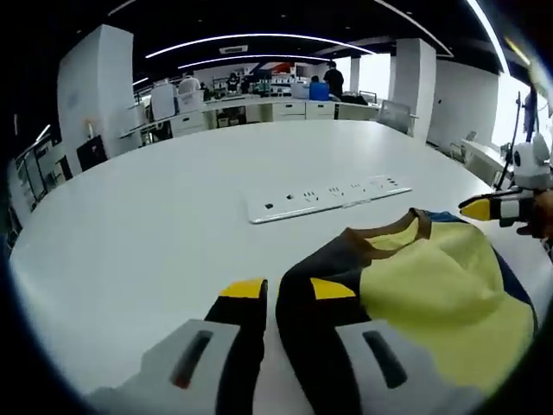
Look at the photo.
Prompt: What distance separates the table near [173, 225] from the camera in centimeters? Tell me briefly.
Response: The table near [173, 225] sits about 21.9 cm away.

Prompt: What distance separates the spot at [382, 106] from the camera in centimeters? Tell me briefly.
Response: The spot at [382, 106] sits about 221.6 cm away.

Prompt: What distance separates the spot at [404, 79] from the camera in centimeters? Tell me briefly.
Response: The spot at [404, 79] sits about 275.0 cm away.

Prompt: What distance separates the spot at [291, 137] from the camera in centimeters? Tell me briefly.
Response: The spot at [291, 137] sits about 53.2 cm away.

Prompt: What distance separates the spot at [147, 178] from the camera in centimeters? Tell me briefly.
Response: The spot at [147, 178] sits about 34.7 cm away.

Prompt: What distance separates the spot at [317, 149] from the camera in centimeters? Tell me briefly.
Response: The spot at [317, 149] sits about 44.4 cm away.

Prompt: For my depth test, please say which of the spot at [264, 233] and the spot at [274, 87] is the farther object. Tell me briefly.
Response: I'd go with the spot at [274, 87].

